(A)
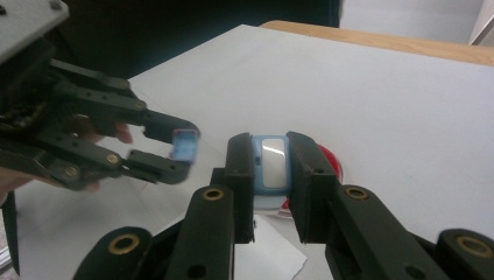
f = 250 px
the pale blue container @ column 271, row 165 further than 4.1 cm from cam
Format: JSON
{"answer": true}

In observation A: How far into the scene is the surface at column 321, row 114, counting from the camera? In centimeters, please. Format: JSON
{"answer_cm": 29.1}

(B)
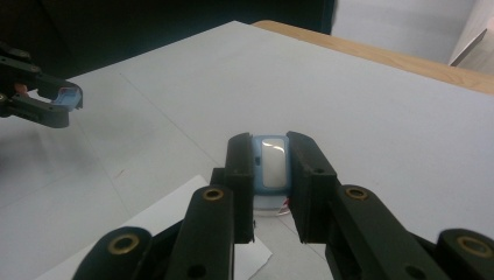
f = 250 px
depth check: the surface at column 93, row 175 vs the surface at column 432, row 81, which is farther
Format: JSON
{"answer": "surface at column 432, row 81"}

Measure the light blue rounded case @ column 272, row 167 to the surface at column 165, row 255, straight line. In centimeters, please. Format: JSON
{"answer_cm": 4.4}

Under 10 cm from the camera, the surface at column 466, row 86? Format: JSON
{"answer": false}

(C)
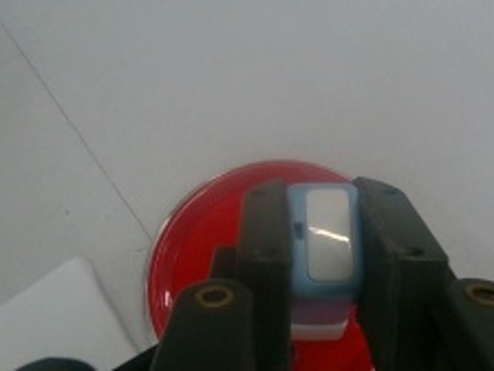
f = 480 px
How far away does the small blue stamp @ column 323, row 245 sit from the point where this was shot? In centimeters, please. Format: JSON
{"answer_cm": 8.9}

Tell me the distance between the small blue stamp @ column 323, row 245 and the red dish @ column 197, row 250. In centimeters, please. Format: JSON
{"answer_cm": 6.3}

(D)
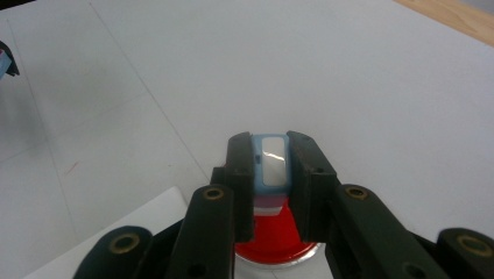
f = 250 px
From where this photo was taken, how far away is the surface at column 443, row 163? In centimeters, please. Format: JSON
{"answer_cm": 18.2}

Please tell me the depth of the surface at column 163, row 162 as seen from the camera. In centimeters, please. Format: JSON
{"answer_cm": 19.3}

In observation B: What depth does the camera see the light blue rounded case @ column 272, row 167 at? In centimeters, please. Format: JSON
{"answer_cm": 9.0}

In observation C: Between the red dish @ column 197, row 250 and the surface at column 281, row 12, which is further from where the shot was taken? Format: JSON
{"answer": "surface at column 281, row 12"}

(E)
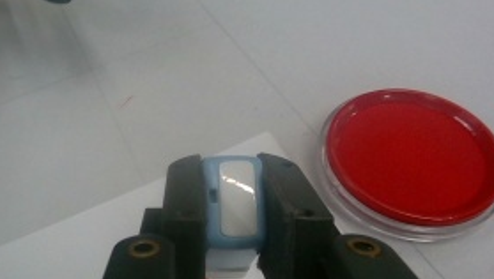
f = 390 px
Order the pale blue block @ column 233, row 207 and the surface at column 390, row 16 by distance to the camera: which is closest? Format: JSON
{"answer": "pale blue block @ column 233, row 207"}

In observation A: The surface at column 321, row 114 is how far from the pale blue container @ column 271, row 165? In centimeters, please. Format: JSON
{"answer_cm": 21.9}

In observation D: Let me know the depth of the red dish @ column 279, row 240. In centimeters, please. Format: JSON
{"answer_cm": 14.6}

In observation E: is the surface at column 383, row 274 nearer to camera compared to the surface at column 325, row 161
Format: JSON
{"answer": true}

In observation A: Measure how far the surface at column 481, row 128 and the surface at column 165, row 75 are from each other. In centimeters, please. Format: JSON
{"answer_cm": 44.1}

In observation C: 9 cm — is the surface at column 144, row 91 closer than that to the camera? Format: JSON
{"answer": false}

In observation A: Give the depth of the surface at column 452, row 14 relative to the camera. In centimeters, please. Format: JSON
{"answer_cm": 127.9}

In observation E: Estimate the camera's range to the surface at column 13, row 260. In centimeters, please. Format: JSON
{"answer_cm": 16.1}

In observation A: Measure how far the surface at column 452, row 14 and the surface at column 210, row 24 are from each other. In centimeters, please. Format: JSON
{"answer_cm": 124.0}

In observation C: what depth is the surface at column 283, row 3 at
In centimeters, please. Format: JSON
{"answer_cm": 21.3}

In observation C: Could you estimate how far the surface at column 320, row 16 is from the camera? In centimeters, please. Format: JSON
{"answer_cm": 20.7}

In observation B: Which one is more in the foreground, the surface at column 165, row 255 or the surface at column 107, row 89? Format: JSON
{"answer": "surface at column 165, row 255"}

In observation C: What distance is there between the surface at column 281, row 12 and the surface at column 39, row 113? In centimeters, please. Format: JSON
{"answer_cm": 10.9}

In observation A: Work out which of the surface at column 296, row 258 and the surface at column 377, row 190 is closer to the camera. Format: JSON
{"answer": "surface at column 296, row 258"}

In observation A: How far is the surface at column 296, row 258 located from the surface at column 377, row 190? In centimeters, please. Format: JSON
{"answer_cm": 8.7}

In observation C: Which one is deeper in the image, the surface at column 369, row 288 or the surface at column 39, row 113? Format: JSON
{"answer": "surface at column 39, row 113"}

